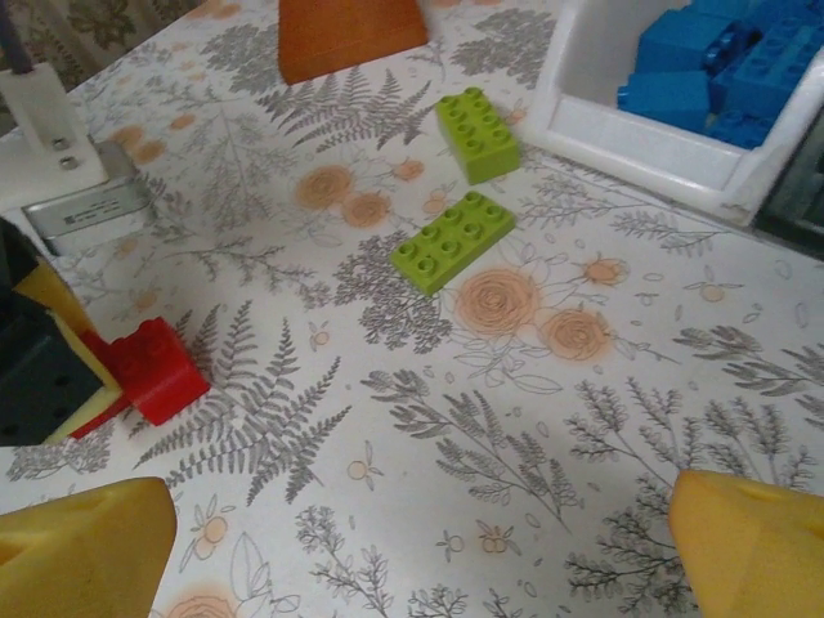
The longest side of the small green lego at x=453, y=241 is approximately 6.3 centimetres.
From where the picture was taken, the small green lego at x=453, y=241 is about 26.0 centimetres away.
